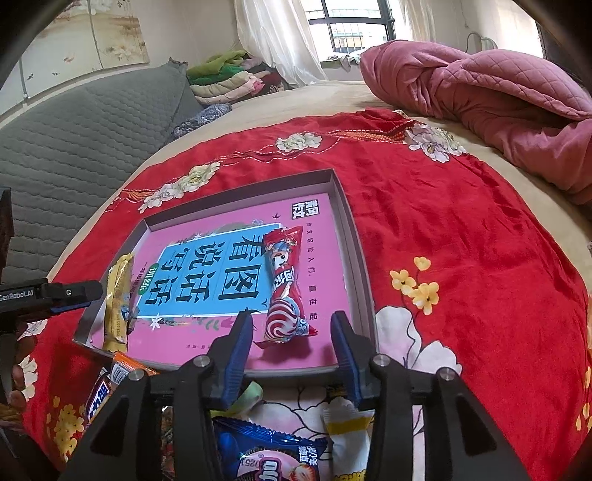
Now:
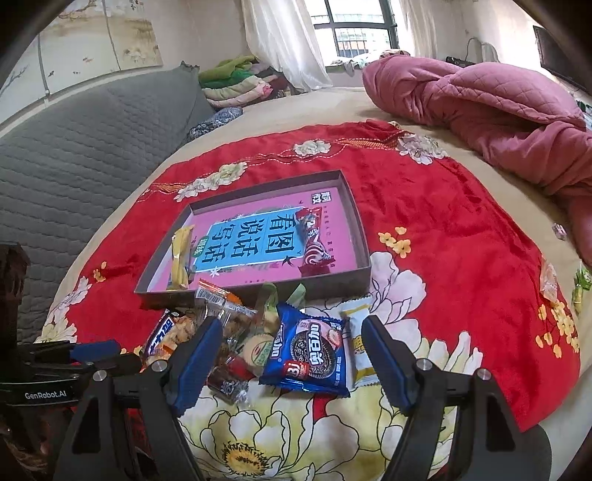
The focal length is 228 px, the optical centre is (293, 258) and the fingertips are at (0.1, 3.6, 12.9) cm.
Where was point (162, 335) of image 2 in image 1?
[98, 403]
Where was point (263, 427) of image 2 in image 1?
out of view
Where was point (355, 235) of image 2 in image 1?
[354, 278]
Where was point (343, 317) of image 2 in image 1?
[325, 430]
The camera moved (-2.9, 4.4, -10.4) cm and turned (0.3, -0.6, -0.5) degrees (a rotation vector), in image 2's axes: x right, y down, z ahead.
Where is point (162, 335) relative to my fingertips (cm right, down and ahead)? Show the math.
Same point in image 1: (98, 403)
Lens distortion: too large to triangulate
Depth by eye: about 22.4 cm
Right of the camera: about -15.4 cm
Down from the camera: about 9.0 cm
From the fingertips = (right, down, depth) - fingertips = (-15.4, 9.0, 22.4) - (0.1, 3.6, 12.9) = (-15.5, 5.4, 9.5) cm
Between the fingers? no
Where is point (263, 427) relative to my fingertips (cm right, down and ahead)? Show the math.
Same point in image 1: out of view, so can't triangulate
Depth by eye: about 14.6 cm
Right of the camera: about -2.4 cm
Down from the camera: about 13.7 cm
From the fingertips = (right, down, depth) - fingertips = (-2.4, 13.7, 14.6) - (0.1, 3.6, 12.9) = (-2.5, 10.1, 1.7) cm
Between the fingers? no
